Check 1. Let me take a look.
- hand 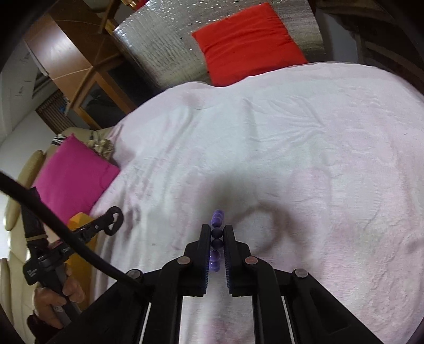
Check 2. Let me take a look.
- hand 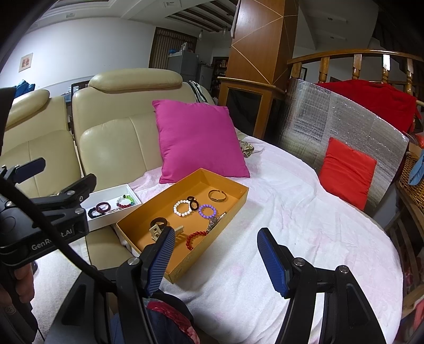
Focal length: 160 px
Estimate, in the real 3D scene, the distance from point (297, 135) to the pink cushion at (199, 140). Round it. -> approximately 85 cm
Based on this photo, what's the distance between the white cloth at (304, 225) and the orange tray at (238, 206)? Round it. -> approximately 25 cm
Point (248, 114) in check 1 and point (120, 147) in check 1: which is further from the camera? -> point (120, 147) in check 1
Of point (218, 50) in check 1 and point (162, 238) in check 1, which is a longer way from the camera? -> point (218, 50) in check 1
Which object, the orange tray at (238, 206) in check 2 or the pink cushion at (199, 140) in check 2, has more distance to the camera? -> the pink cushion
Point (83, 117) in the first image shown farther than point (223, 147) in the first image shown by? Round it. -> approximately 48 cm
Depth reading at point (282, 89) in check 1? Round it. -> approximately 28 cm
